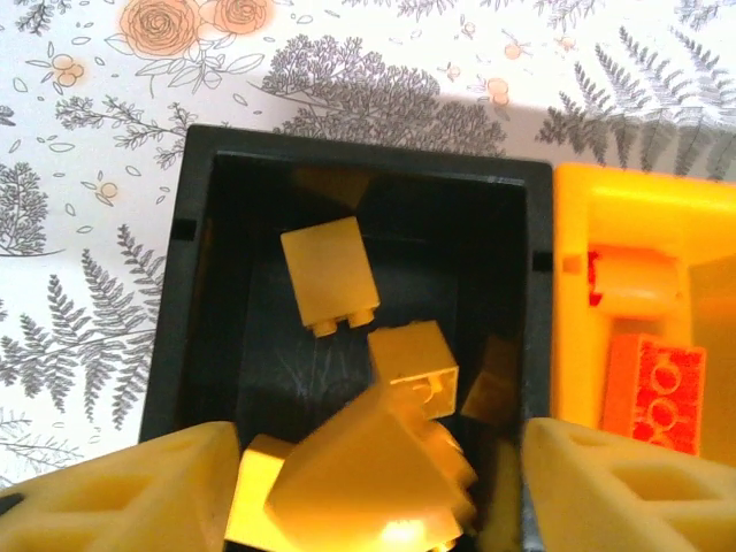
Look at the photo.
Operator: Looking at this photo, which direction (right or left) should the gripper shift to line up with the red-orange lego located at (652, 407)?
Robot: Right.
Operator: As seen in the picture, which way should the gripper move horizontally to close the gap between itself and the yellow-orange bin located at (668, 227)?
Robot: Right.
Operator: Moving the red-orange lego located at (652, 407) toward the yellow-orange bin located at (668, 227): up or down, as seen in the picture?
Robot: Up.
